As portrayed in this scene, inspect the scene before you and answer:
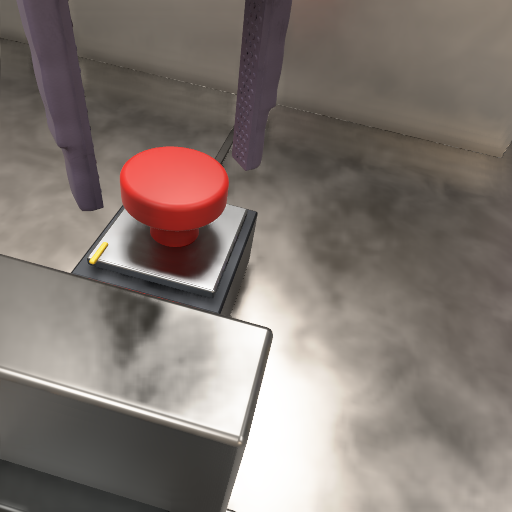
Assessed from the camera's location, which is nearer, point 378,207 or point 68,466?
point 68,466

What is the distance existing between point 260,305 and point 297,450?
0.382 ft

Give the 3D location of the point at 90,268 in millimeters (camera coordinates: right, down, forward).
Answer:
(-107, 8, 283)

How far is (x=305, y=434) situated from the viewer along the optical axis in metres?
0.284

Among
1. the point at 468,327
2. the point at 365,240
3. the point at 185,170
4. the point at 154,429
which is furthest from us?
the point at 365,240

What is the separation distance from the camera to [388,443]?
0.288m

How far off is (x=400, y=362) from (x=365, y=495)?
10.5cm

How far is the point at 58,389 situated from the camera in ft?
0.287

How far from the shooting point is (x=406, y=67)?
54.8 cm

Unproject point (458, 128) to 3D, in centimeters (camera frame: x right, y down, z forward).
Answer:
(27.0, -17.0, 58.3)

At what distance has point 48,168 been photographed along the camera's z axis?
443mm

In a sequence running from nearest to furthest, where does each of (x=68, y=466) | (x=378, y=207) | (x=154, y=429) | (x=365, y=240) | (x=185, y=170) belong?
(x=154, y=429)
(x=68, y=466)
(x=185, y=170)
(x=365, y=240)
(x=378, y=207)

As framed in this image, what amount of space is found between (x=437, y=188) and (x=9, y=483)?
510 mm

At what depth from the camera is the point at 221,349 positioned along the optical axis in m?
0.099

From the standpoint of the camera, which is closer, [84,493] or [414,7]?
[84,493]

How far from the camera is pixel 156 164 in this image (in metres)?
0.279

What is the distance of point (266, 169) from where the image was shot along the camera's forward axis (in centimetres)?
49.8

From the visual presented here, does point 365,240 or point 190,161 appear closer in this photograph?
point 190,161

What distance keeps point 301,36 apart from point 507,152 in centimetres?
32.9

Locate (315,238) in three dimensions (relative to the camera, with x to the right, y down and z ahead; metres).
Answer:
(0.058, -0.017, 0.424)

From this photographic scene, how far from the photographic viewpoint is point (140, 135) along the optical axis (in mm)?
511

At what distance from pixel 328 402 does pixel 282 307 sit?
8.5 centimetres

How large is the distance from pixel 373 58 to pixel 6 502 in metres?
0.575
